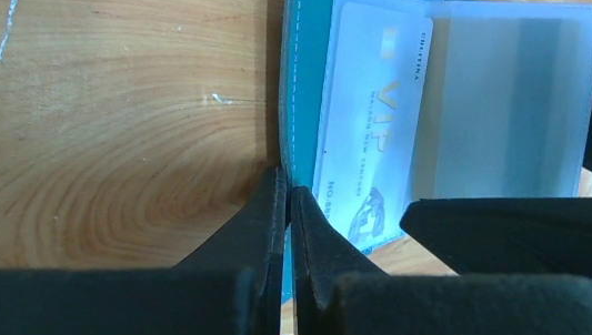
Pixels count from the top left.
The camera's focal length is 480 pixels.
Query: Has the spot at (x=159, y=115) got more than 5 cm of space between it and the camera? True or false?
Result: true
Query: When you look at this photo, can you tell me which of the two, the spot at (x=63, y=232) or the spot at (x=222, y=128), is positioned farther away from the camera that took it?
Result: the spot at (x=222, y=128)
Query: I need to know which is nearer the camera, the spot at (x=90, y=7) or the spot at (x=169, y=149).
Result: The closer one is the spot at (x=90, y=7).
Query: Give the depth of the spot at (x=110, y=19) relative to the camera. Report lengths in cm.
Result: Somewhere near 10.5 cm.
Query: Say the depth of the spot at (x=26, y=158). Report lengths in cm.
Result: Looks like 9.9 cm.
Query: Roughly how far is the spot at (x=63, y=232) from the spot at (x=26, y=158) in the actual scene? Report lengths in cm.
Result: Best guess: 1.9 cm.
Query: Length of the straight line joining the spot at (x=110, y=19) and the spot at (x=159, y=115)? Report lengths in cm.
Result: It's about 2.6 cm.
